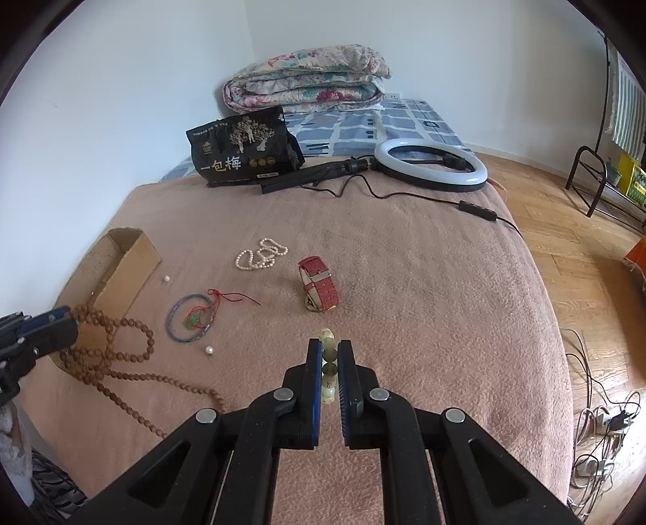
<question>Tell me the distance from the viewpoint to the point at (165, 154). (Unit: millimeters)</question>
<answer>around 696 millimetres</answer>
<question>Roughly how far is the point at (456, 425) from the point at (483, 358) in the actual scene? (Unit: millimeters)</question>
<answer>around 189 millimetres</answer>
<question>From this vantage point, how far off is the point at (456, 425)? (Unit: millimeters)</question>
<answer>around 61 millimetres</answer>
